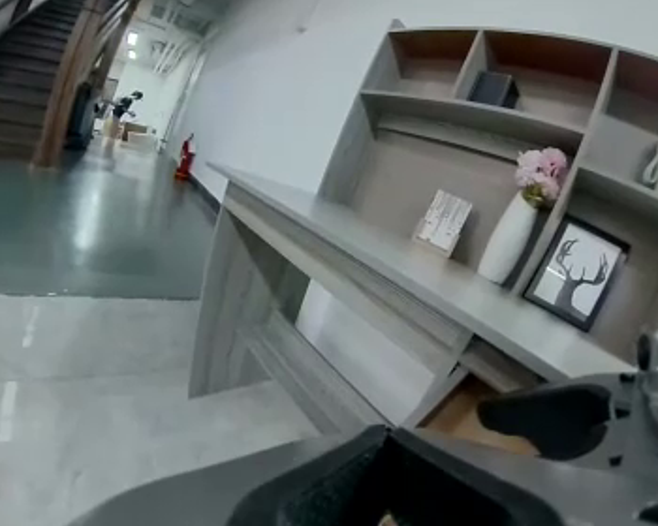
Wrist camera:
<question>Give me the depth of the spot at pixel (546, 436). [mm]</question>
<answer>127 mm</answer>
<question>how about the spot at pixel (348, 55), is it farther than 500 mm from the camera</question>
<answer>Yes</answer>
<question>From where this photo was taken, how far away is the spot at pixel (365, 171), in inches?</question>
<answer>35 in</answer>
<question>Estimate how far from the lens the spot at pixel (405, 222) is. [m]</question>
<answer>0.77 m</answer>
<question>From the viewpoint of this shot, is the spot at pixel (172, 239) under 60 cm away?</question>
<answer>No</answer>
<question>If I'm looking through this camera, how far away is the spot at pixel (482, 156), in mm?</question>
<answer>623 mm</answer>
